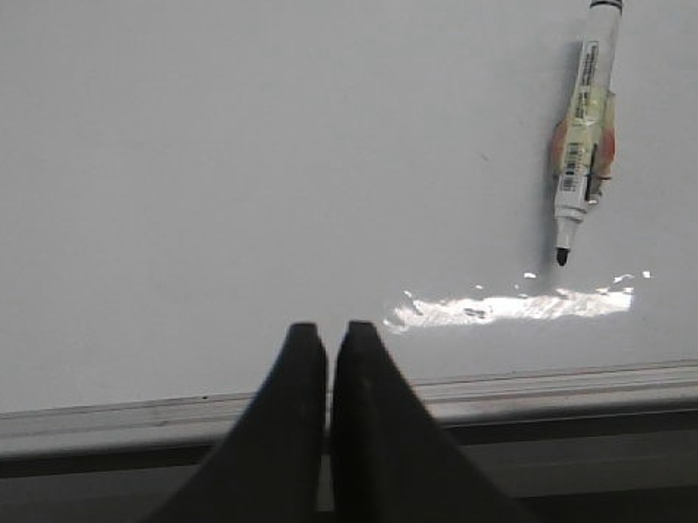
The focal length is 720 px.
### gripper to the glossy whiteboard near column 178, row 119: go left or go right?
left

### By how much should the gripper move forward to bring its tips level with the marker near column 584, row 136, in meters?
0.224

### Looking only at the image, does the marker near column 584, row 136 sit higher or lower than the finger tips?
higher

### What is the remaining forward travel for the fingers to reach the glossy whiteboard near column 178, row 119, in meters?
0.260

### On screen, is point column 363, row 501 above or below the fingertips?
below

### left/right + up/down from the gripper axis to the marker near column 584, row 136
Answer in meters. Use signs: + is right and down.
+0.122, +0.032

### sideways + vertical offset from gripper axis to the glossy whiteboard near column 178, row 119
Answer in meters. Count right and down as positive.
-0.074, +0.034

